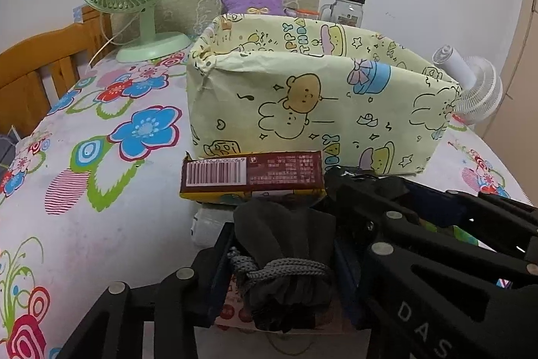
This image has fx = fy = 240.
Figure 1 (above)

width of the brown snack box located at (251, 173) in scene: 2 centimeters
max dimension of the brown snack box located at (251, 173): 7 centimeters
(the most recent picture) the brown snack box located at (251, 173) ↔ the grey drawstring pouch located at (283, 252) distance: 4 centimeters
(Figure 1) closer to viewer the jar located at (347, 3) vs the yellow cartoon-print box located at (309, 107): the yellow cartoon-print box
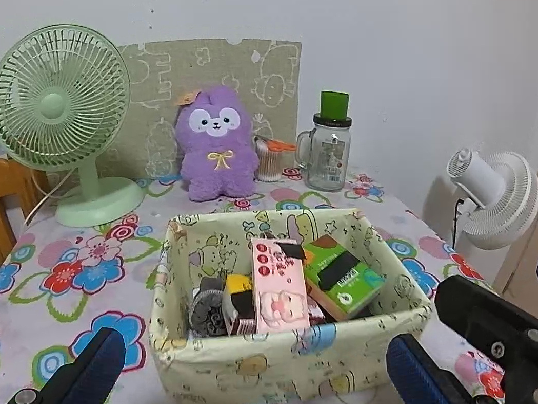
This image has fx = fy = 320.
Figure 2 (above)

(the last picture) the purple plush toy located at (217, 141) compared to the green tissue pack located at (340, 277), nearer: the green tissue pack
